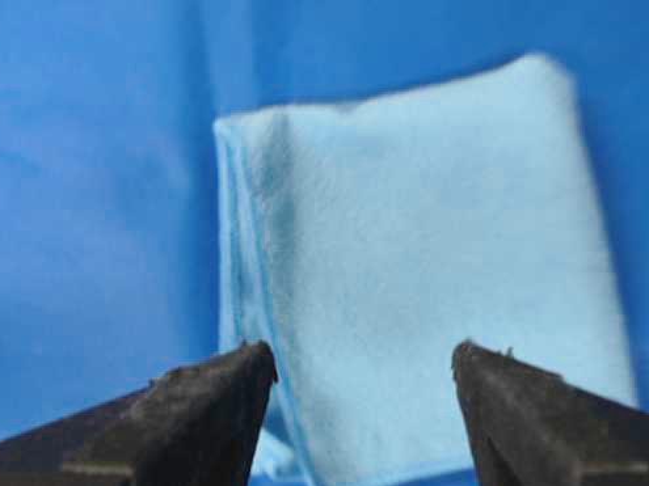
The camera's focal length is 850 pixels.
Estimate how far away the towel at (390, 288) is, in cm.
32.8
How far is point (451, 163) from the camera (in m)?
0.335
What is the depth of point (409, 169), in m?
0.335
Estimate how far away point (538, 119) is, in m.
0.339
